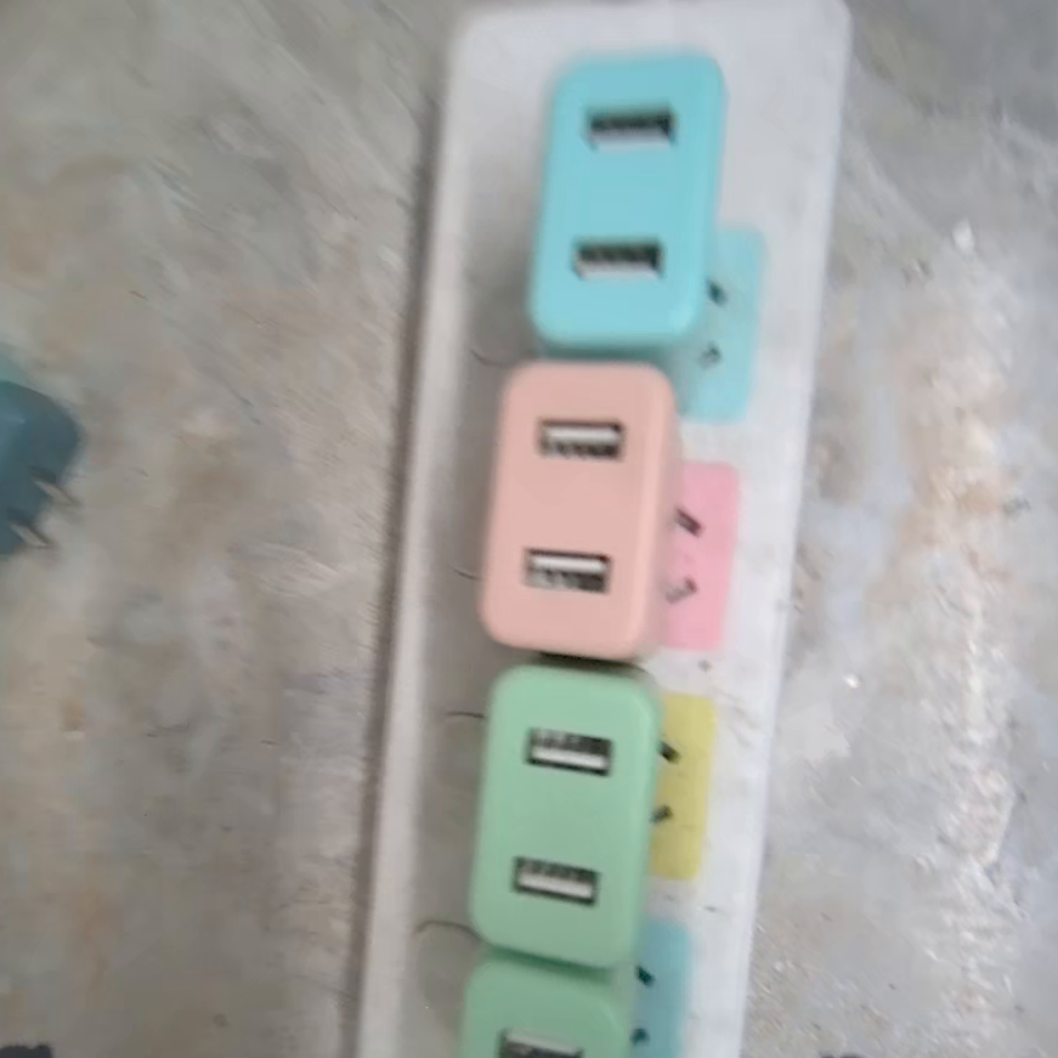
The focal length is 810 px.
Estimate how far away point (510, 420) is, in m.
0.12
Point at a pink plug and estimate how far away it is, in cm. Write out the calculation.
Position in the image: (575, 513)
Edge pixels: (489, 499), (676, 517)
Size in pixels = √((676 - 489)² + (517 - 499)²) = 188 px
Actual size ≈ 2.8 cm
Depth = focal length × actual size / size in pixels = 810 × 2.8 / 188 = 12.1 cm
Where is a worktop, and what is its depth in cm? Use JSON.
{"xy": [192, 221], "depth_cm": 22.0}
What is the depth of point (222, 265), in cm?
21.8
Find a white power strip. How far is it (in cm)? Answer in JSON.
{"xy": [797, 120], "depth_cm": 15.6}
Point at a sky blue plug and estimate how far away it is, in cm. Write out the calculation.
Position in the image: (627, 197)
Edge pixels: (616, 354), (641, 53)
Size in pixels = √((641 - 616)² + (354 - 53)²) = 302 px
Actual size ≈ 4.2 cm
Depth = focal length × actual size / size in pixels = 810 × 4.2 / 302 = 11.3 cm
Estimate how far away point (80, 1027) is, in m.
0.23
